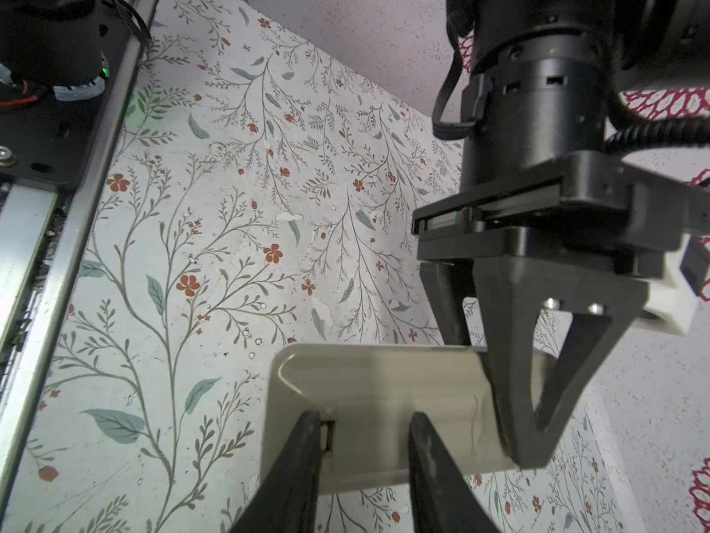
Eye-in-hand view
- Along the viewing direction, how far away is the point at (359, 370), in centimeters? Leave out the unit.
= 10.4
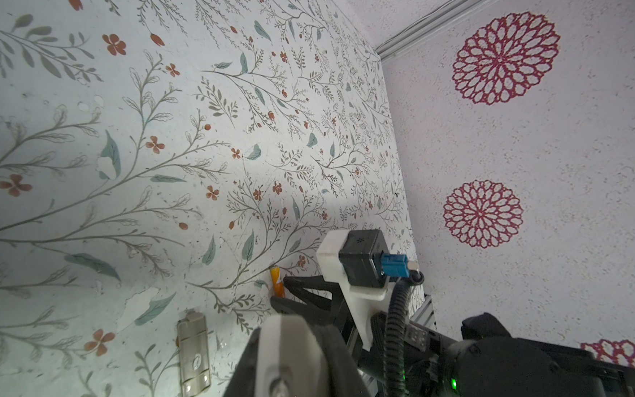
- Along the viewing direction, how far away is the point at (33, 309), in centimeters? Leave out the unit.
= 12.4
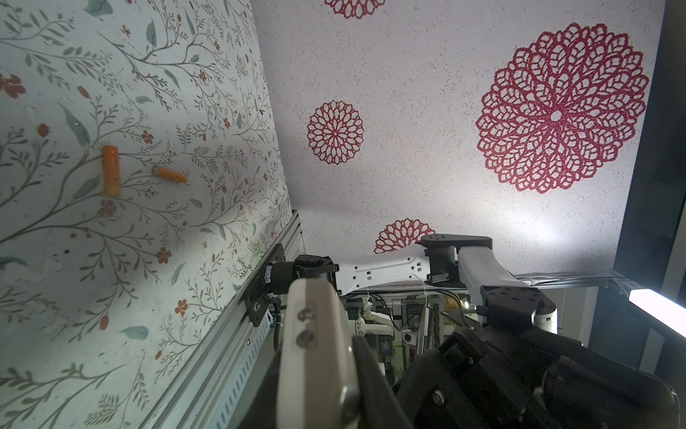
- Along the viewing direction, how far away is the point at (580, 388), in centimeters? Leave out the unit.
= 16.6
